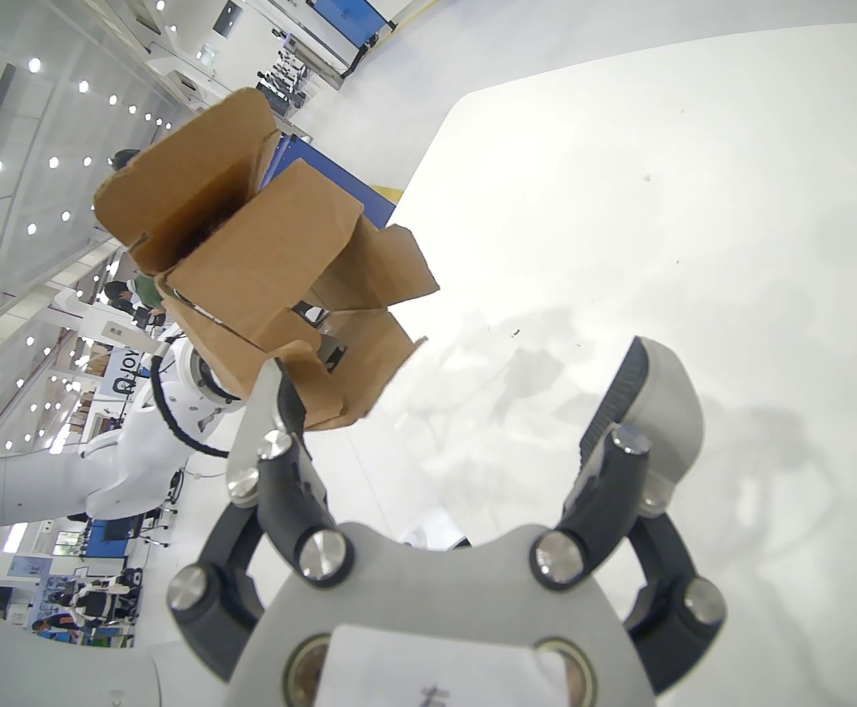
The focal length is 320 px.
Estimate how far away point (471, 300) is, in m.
0.443
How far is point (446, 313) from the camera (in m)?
0.470
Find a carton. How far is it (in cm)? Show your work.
Position in the image: (230, 254)
Edge pixels: (180, 128), (380, 392)
Apparent size = sqrt((380 - 180)**2 + (392 - 128)**2) = 331 px
True size ~ 13.2 cm
Depth = focal length * true size / apparent size = 320 * 13.2 / 331 = 12.8 cm
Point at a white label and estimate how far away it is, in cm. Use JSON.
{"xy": [379, 669], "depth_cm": 4.2}
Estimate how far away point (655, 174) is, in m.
0.317
